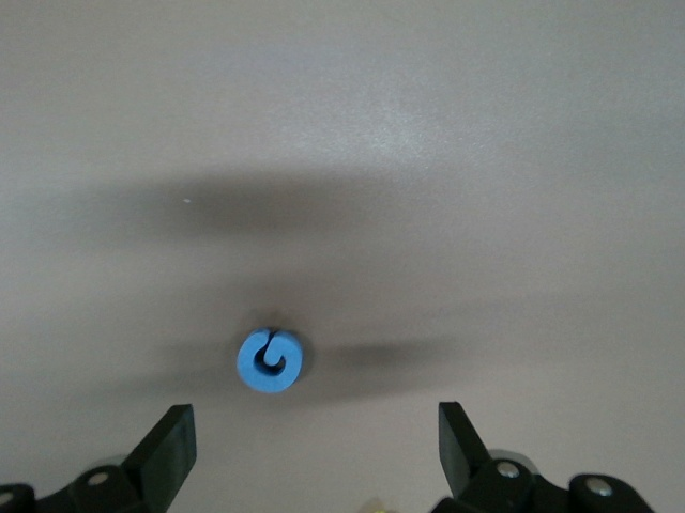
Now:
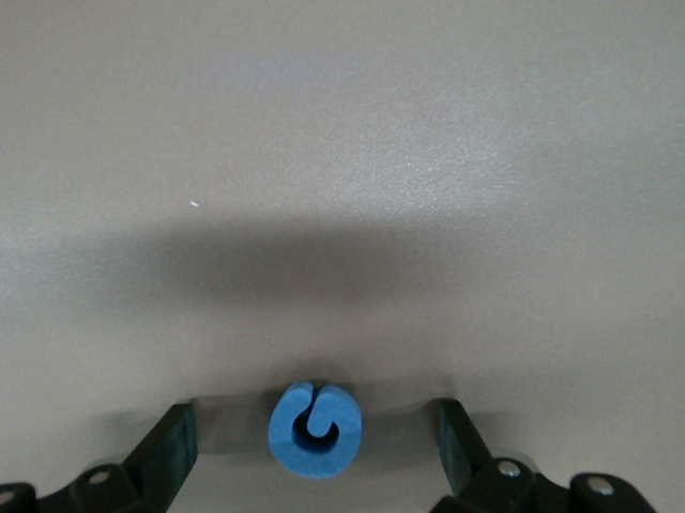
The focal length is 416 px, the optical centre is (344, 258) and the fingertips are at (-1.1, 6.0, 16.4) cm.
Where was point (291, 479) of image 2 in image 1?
[251, 393]
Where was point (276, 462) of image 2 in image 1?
[241, 380]
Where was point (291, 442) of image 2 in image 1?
[252, 368]
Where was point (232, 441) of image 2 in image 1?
[210, 367]
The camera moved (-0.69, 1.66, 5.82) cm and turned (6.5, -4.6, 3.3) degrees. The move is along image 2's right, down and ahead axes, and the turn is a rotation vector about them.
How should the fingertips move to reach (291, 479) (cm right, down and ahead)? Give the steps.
Same point in image 1: (251, 393)
Lens distortion: small
With the camera's turn undone = (251, 393) rotated by (-6.5, 4.6, -3.3) degrees = (292, 449)
Shift in y = 449 - 479 = -30 px
Pixels from centre = 449 - 258 = 191 px
Depth = (focal length * move down - pixels from centre * move ahead) / shift = (416 * 1.66 - 191 * 5.82) / (-30) = (690.56 - 1111.62) / (-30) = -421.06 / (-30) = 14.0 cm
Right of the camera = (x - centre x) * depth / focal length = (291 - 344) * 14.0 / 416 = -1.8 cm
Down from the camera = (y - centre y) * depth / focal length = (479 - 258) * 14.0 / 416 = 7.4 cm
From the fingertips = (right, down, depth) - fingertips = (-1.8, 7.4, 14.0) - (-1.1, 6.0, 16.4) = (-0.7, 1.4, -2.4) cm
Between the fingers? maybe
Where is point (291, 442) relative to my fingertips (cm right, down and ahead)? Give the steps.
Same point in image 1: (252, 368)
Lens distortion: small
With the camera's turn undone = (252, 368) rotated by (-6.5, 4.6, -3.3) degrees = (292, 423)
Shift in y = 423 - 442 = -19 px
Pixels from centre = 423 - 258 = 165 px
Depth = (focal length * move down - pixels from centre * move ahead) / shift = (416 * 1.66 - 165 * 5.82) / (-19) = (690.56 - 960.3) / (-19) = -269.74 / (-19) = 14.2 cm
Right of the camera = (x - centre x) * depth / focal length = (291 - 344) * 14.2 / 416 = -1.8 cm
Down from the camera = (y - centre y) * depth / focal length = (442 - 258) * 14.2 / 416 = 6.3 cm
From the fingertips = (right, down, depth) - fingertips = (-1.8, 6.3, 14.2) - (-1.1, 6.0, 16.4) = (-0.7, 0.3, -2.2) cm
Between the fingers? yes
